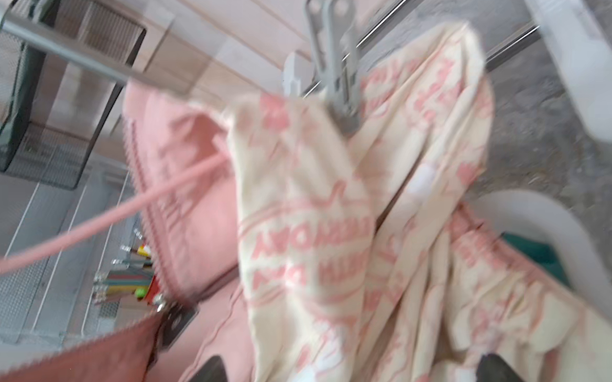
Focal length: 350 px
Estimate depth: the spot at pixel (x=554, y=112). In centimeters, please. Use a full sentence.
From where the picture was taken, the spot at pixel (x=554, y=112) is about 25.5cm away.
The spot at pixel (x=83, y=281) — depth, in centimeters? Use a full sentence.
The spot at pixel (x=83, y=281) is at a depth of 73.5cm.
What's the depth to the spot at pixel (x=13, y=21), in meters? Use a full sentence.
In camera coordinates, the spot at pixel (x=13, y=21) has a depth of 0.374m.
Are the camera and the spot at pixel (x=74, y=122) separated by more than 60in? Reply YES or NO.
NO
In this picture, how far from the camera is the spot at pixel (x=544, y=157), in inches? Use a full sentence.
From where the picture was taken, the spot at pixel (x=544, y=157) is about 10.0in away.
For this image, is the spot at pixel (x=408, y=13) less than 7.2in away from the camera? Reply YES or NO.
NO
